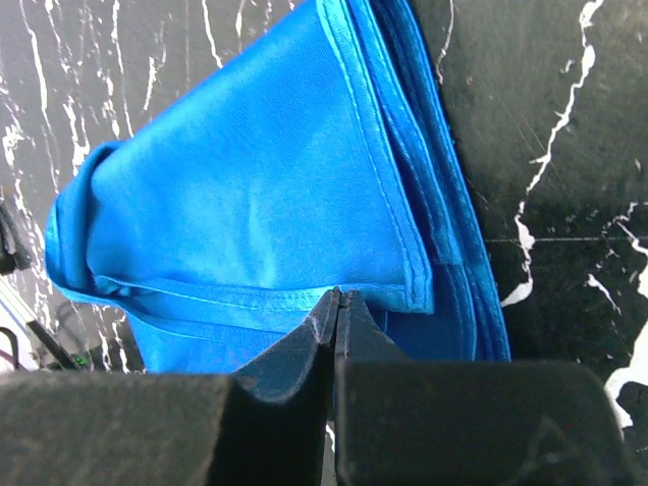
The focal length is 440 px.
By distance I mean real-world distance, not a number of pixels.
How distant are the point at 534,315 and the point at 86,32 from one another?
25.5cm

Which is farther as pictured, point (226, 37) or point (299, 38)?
point (226, 37)

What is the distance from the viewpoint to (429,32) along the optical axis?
0.378ft

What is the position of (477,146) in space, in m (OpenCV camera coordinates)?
(0.041, -0.026, 0.116)

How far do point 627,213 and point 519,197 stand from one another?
2.5 centimetres

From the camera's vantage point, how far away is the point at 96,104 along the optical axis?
25.8cm

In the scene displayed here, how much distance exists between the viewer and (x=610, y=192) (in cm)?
9.7

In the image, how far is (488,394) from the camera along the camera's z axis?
31 mm

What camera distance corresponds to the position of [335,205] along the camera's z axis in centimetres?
15.1

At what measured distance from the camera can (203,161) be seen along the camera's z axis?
186mm

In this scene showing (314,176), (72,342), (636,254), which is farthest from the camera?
(72,342)

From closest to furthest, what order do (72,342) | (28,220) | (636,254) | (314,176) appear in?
(636,254) < (314,176) < (28,220) < (72,342)

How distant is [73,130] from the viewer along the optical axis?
28.9 cm

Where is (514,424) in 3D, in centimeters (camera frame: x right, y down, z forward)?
(1.3, 1.3, 3.0)

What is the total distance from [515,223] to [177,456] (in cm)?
10.6

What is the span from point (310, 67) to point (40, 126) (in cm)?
27.4

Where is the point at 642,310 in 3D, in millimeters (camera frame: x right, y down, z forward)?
(77, 16, 99)

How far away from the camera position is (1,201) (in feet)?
1.518

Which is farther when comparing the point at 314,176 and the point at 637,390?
the point at 314,176

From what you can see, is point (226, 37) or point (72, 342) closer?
point (226, 37)

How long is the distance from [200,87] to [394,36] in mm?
83

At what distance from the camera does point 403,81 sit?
12.1 cm

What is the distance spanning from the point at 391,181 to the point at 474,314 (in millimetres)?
46
